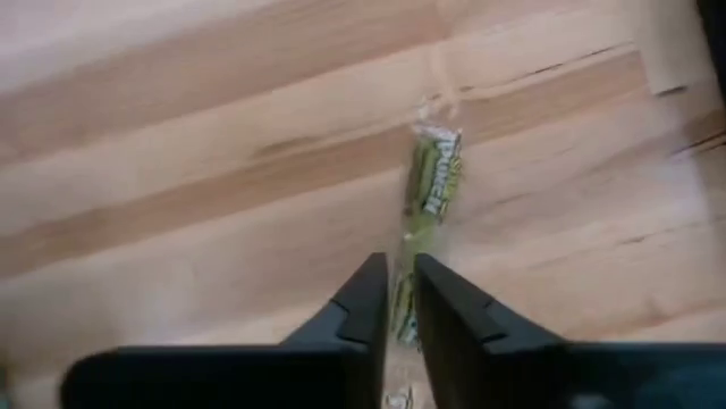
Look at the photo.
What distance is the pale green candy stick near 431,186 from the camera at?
roughly 15.3 cm
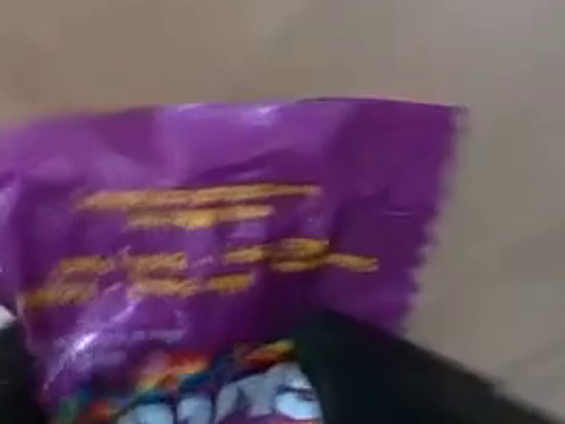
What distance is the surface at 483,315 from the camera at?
roughly 9.6 cm
